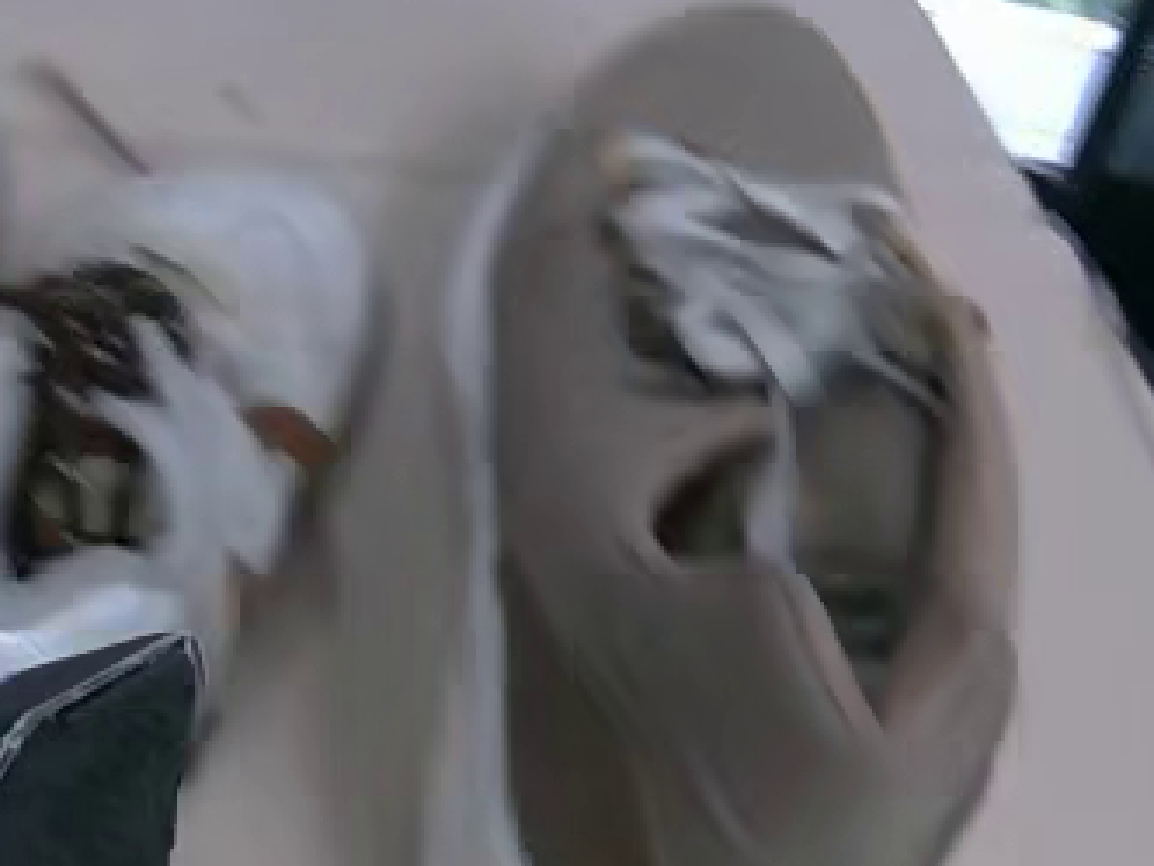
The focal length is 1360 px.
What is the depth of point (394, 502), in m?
0.261
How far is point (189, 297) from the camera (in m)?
0.263
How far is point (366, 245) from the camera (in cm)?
29.8
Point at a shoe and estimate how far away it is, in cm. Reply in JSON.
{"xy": [637, 370], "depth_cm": 20.8}
